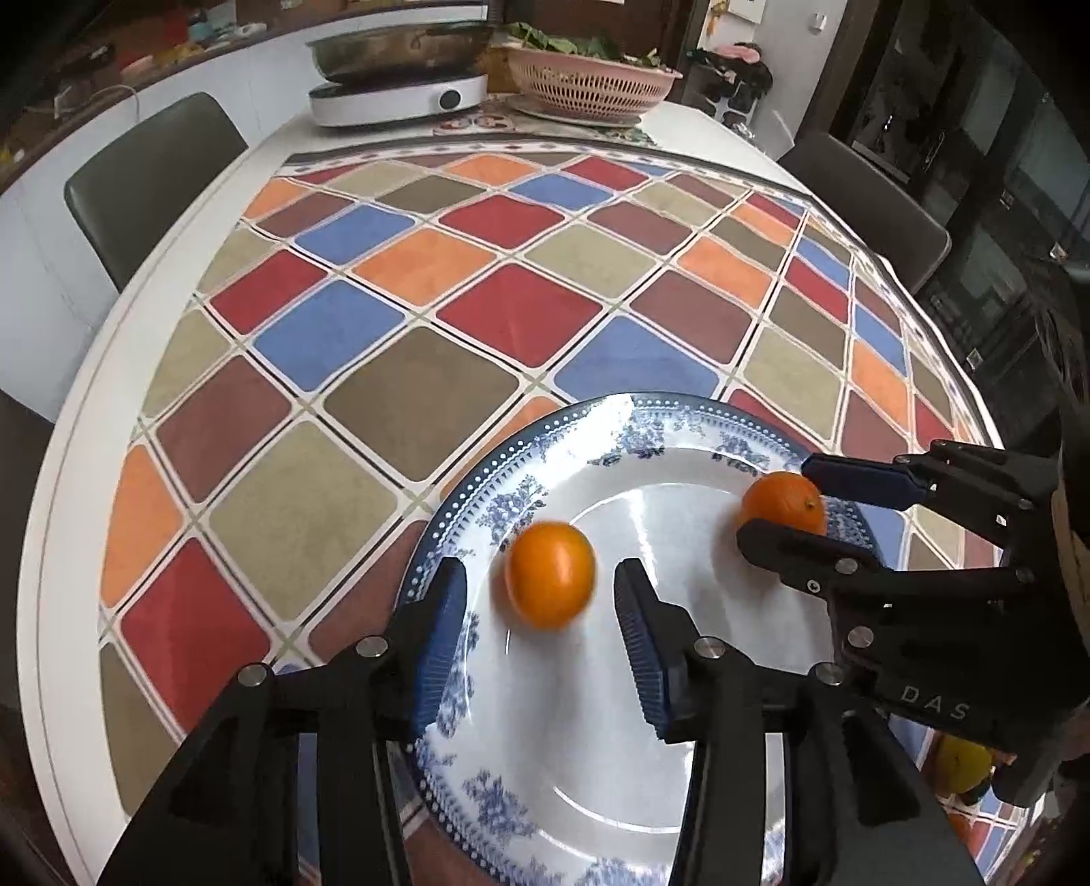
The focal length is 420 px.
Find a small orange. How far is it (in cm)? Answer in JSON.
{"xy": [550, 574], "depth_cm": 12.2}
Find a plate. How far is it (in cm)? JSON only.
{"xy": [476, 491], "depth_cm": 14.8}
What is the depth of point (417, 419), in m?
0.176
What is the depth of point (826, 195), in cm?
47.5
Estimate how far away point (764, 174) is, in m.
0.456
